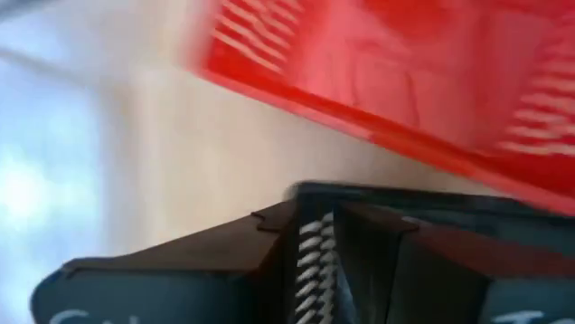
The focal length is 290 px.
* **depth at the surface at column 54, row 216:** 22.1 cm
* **the surface at column 272, row 80 camera distance:** 16.6 cm
* **the surface at column 441, row 134/the surface at column 64, row 250 closer to camera:** the surface at column 441, row 134
